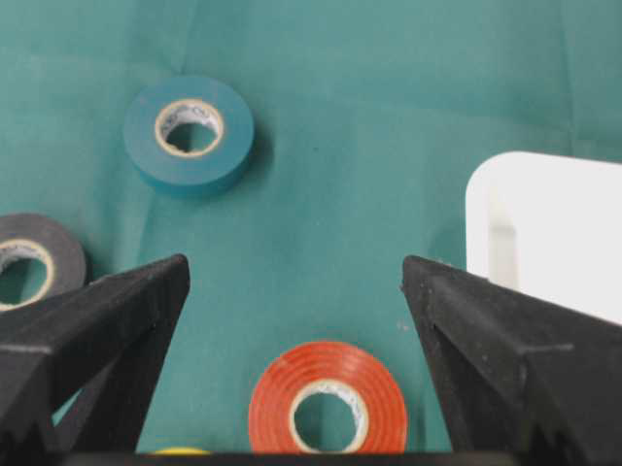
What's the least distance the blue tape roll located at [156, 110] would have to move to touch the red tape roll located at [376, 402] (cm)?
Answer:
9
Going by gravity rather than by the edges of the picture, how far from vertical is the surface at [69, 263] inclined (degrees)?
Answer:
88
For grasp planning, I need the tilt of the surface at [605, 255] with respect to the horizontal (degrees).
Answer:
1
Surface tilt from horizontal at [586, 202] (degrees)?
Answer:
76
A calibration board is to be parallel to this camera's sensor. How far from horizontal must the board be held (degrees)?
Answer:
24
